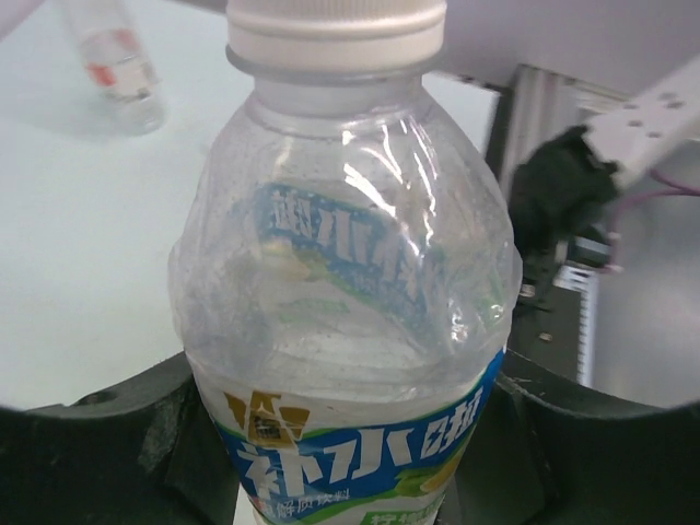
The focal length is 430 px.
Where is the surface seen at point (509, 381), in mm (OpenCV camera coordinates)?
(31, 23, 85)

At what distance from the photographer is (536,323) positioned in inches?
18.59

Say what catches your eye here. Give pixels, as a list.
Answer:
- bottle (346, 296)

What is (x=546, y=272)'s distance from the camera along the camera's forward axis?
484 mm

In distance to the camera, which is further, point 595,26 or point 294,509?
point 595,26

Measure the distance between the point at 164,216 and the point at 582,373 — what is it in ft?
1.639

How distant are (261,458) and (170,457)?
0.054 feet

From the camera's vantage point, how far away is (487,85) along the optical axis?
0.681m

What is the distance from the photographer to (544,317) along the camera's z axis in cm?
47.7

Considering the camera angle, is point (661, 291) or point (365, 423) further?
point (661, 291)

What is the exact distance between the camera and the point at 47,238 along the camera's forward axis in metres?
0.473

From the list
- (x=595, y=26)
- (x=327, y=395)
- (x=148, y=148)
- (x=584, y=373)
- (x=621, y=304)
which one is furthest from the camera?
(x=595, y=26)

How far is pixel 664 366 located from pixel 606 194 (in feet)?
0.737

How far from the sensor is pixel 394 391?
0.215 feet

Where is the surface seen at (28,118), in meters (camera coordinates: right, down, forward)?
(-0.418, -0.189, 0.544)

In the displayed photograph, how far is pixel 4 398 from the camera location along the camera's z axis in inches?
15.67

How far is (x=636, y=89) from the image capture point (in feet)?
2.119
